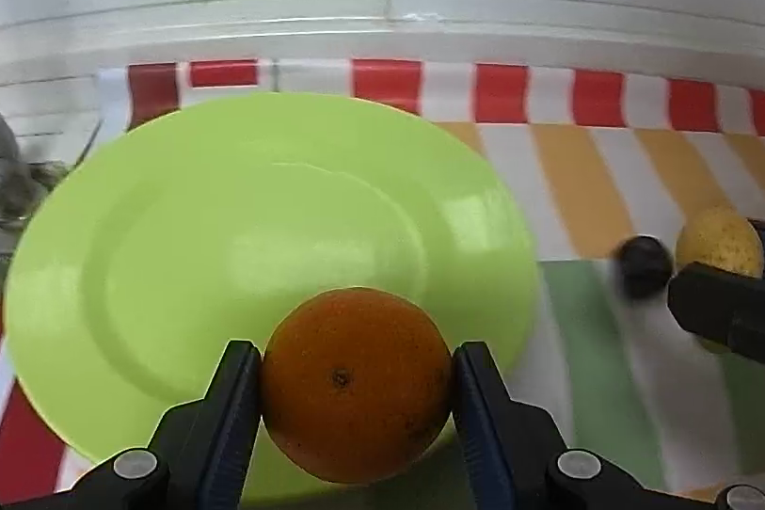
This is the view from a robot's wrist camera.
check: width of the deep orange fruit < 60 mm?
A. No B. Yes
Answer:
B
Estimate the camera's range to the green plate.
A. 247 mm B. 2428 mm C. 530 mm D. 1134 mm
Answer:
A
